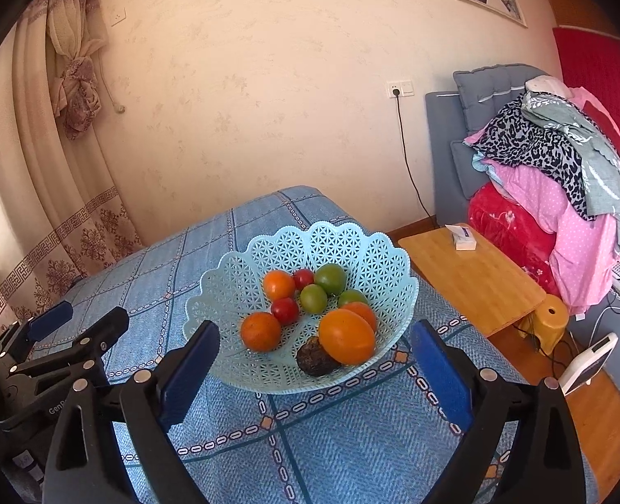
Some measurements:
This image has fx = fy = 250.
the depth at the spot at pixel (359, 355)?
15.9 centimeters
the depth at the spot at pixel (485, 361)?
15.9 centimeters
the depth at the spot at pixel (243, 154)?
108.2 centimeters
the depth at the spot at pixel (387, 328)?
19.4 centimeters
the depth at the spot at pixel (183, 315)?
31.4 centimeters
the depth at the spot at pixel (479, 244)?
90.3 centimeters
